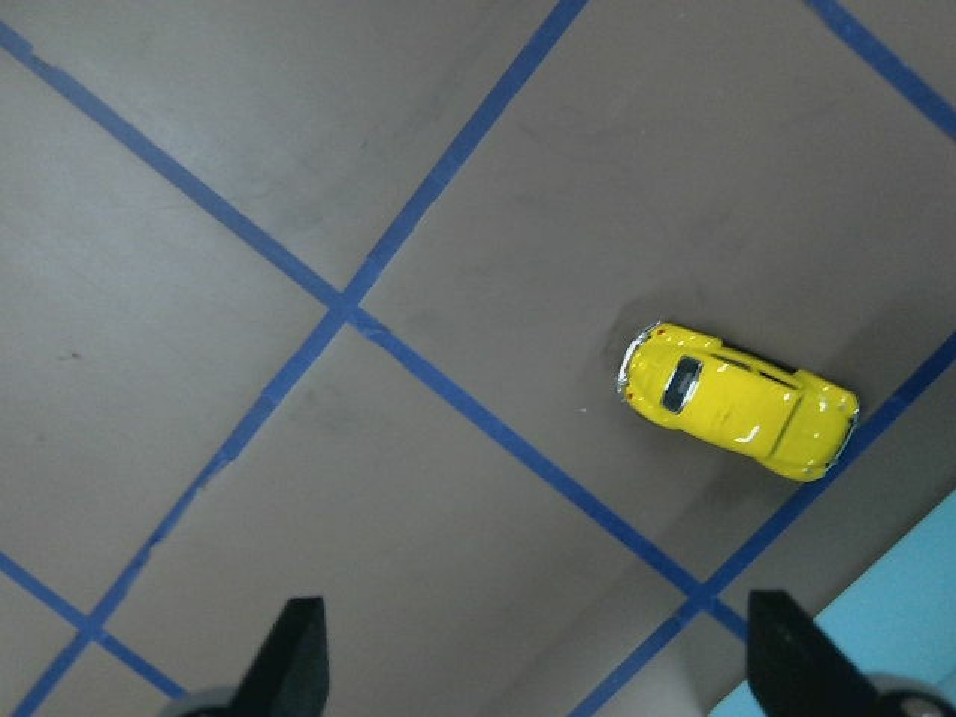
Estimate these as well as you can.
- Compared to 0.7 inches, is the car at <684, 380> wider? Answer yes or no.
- Yes
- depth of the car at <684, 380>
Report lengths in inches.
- ~12.1 inches
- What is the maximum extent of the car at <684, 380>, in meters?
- ~0.109 meters
